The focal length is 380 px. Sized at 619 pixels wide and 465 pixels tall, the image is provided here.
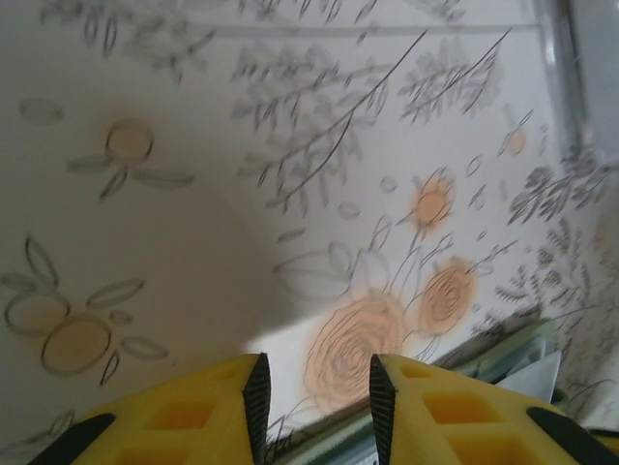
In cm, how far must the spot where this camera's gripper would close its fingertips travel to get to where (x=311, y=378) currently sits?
2.0

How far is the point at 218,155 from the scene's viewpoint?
0.274 ft

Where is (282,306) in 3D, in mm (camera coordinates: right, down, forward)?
(-8, 20, 101)

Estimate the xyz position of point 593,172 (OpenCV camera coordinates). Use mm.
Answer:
(134, -29, 178)

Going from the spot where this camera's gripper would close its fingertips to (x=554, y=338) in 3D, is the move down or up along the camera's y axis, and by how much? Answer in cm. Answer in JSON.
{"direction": "down", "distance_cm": 2.0}

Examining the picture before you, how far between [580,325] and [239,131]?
8.65 inches

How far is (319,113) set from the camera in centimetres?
9.5

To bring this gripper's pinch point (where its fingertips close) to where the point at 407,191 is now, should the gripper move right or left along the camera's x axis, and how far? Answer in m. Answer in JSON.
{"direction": "right", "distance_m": 0.027}

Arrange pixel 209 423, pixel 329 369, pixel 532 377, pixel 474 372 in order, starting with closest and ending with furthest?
1. pixel 209 423
2. pixel 329 369
3. pixel 474 372
4. pixel 532 377

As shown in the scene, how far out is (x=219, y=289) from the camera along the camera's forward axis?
9.0cm

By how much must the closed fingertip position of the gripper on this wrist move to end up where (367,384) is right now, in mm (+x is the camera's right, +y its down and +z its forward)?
(16, 16, 31)

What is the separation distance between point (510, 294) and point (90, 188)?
6.30 inches

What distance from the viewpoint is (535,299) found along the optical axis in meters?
0.17

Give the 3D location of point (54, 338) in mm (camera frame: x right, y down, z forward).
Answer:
(-51, 21, 74)

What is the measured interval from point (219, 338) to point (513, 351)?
13.5cm

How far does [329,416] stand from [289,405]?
0.02m

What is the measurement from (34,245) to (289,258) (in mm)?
55

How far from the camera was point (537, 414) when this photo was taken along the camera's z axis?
6.2 cm

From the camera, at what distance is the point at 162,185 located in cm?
7.9

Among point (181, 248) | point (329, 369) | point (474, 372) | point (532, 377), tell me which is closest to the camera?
point (181, 248)

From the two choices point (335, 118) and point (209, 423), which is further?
point (335, 118)

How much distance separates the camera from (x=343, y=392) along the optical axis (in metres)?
0.12

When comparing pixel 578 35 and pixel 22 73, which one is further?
pixel 578 35

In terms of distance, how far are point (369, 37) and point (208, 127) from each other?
0.163 feet

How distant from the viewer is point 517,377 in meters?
0.17

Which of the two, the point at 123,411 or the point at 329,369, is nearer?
the point at 123,411

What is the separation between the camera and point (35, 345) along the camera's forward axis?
7.2 cm
